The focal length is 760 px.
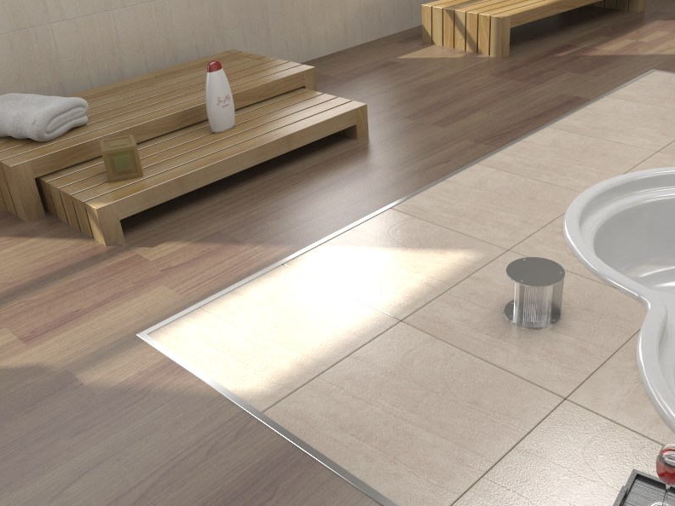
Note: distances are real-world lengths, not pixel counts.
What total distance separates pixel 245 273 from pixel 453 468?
101 cm

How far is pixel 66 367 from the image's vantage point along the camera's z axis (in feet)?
6.43

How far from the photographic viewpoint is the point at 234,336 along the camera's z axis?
79.9 inches

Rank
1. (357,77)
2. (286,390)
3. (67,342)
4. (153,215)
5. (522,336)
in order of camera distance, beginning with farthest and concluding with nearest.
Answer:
(357,77)
(153,215)
(67,342)
(522,336)
(286,390)

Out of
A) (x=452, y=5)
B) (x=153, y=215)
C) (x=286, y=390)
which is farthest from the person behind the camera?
(x=452, y=5)

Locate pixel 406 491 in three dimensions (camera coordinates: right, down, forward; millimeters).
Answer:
(140, 479, 1504)

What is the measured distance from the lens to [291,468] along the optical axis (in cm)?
158

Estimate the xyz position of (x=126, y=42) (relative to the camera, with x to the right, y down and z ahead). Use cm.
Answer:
(-100, -100, 362)

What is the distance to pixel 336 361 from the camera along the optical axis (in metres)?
1.90

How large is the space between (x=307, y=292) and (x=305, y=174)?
2.89 ft

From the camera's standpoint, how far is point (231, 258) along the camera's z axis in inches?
94.9

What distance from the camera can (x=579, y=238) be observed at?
2321 millimetres

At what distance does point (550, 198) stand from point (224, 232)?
44.6 inches

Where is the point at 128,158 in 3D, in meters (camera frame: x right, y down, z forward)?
(-0.73, -0.33, 2.65)

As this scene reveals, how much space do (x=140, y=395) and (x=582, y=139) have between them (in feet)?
6.89

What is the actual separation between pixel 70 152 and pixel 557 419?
1.99 m

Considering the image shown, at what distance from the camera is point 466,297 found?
2110 mm

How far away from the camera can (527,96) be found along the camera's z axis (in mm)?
3606

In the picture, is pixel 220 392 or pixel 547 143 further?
pixel 547 143

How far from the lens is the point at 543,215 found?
2.52 metres

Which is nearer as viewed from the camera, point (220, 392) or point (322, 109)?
point (220, 392)

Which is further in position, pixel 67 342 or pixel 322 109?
pixel 322 109

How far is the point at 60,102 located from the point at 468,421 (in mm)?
2020
